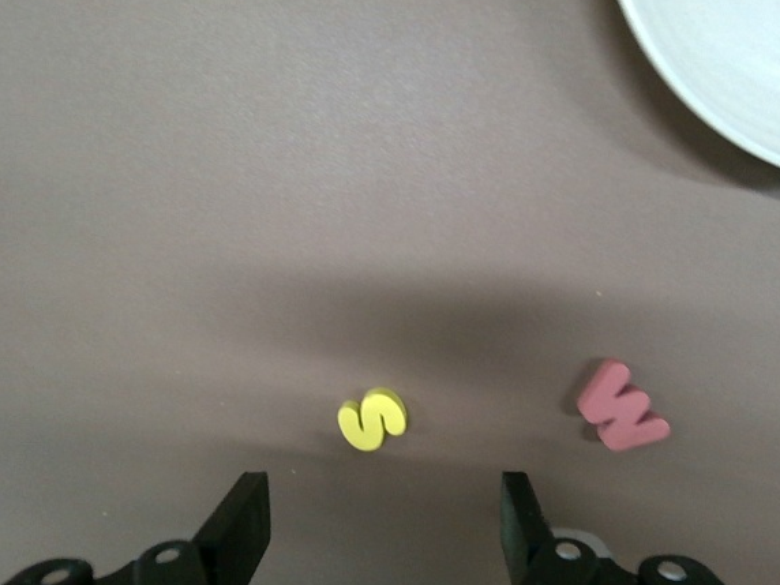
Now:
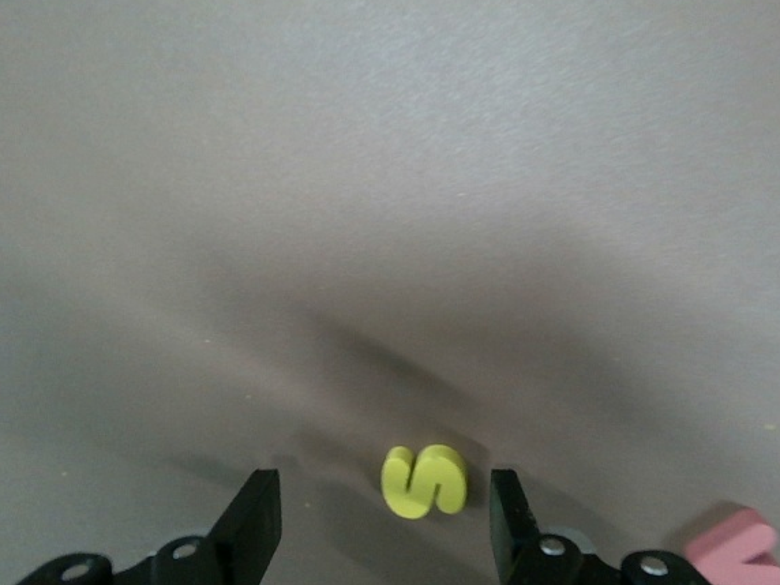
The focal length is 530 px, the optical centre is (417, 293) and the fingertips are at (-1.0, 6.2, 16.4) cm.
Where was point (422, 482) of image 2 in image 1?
[369, 417]
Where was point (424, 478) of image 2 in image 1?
[370, 414]
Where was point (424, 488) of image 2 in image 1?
[374, 424]
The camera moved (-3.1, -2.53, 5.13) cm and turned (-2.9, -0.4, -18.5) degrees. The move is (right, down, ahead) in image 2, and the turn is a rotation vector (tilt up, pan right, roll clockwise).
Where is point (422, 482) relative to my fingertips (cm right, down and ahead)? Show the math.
Same point in image 1: (369, 417)
Lens distortion: small
With the camera's turn undone = (369, 417) rotated by (2.9, 0.4, 18.5) degrees = (341, 369)
Disparity in y = 369 − 482 = -113 px
Pixels from centre = 369 − 293 = 76 px
Depth = (focal length × move down − pixels from centre × move ahead) ÷ disparity = (530 × (-2.53) − 76 × 5.13) ÷ (-113) = (-1340.9 − 389.88) ÷ (-113) = -1730.78 ÷ (-113) = 15.3 cm
Right of the camera = (x − centre x) × depth ÷ focal length = (422 − 417) × 15.3 ÷ 530 = 0.1 cm
Down from the camera = (y − centre y) × depth ÷ focal length = (482 − 293) × 15.3 ÷ 530 = 5.5 cm
Offset = (right, down, depth) − fingertips = (0.1, 5.5, 15.3) − (-1.0, 6.2, 16.4) = (1.1, -0.7, -1.1) cm
Is that point where the fingertips would close? yes
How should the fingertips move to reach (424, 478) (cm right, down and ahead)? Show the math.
Same point in image 1: (370, 414)
Lens distortion: small
With the camera's turn undone = (370, 414) rotated by (2.9, 0.4, 18.5) degrees = (343, 366)
Disparity in y = 366 − 478 = -112 px
Pixels from centre = 366 − 293 = 73 px
Depth = (focal length × move down − pixels from centre × move ahead) ÷ disparity = (530 × (-2.53) − 73 × 5.13) ÷ (-112) = (-1340.9 − 374.49) ÷ (-112) = -1715.39 ÷ (-112) = 15.3 cm
Right of the camera = (x − centre x) × depth ÷ focal length = (424 − 417) × 15.3 ÷ 530 = 0.2 cm
Down from the camera = (y − centre y) × depth ÷ focal length = (478 − 293) × 15.3 ÷ 530 = 5.3 cm
Offset = (right, down, depth) − fingertips = (0.2, 5.3, 15.3) − (-1.0, 6.2, 16.4) = (1.2, -0.9, -1.1) cm
Is that point where the fingertips would close? yes
